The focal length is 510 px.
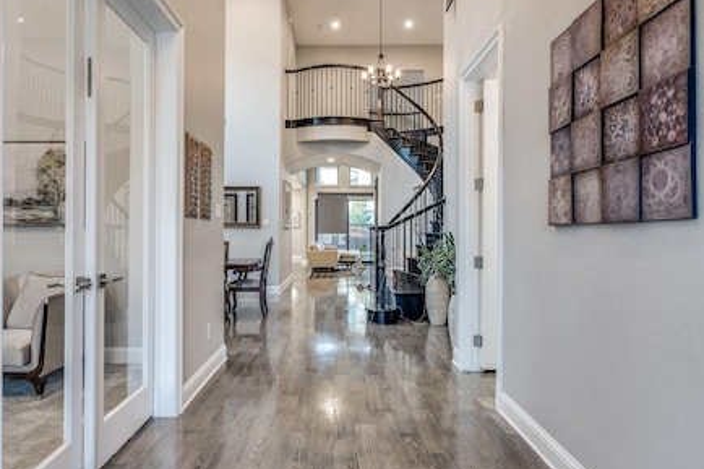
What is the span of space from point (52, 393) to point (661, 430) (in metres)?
2.20

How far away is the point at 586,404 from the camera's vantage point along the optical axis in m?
2.17

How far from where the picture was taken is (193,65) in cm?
333

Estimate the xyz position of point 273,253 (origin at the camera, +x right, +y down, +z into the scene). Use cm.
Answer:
(-131, 32, 841)

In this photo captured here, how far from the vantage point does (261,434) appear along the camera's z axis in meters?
2.79

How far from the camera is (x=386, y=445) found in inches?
106

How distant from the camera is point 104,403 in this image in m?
2.39

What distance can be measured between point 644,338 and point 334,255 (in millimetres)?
11153

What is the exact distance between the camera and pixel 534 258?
2734 millimetres

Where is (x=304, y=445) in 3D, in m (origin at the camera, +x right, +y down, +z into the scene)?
(-0.25, 1.10, 2.67)

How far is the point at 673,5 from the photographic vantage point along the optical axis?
1.60 metres

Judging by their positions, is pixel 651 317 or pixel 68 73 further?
pixel 68 73

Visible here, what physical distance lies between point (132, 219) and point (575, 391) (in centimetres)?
231

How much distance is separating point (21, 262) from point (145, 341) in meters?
1.17

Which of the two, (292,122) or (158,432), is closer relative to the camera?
(158,432)

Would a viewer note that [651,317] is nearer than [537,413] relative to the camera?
Yes

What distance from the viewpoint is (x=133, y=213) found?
272 cm

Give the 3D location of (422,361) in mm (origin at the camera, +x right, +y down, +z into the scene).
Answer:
(596, 1083, 4449)

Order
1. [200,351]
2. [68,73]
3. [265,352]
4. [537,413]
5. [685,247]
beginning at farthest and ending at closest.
[265,352]
[200,351]
[537,413]
[68,73]
[685,247]

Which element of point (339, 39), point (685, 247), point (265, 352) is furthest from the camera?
point (339, 39)

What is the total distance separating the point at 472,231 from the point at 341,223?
1351 centimetres

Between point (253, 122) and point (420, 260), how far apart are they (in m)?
4.17

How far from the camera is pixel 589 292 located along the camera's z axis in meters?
2.15
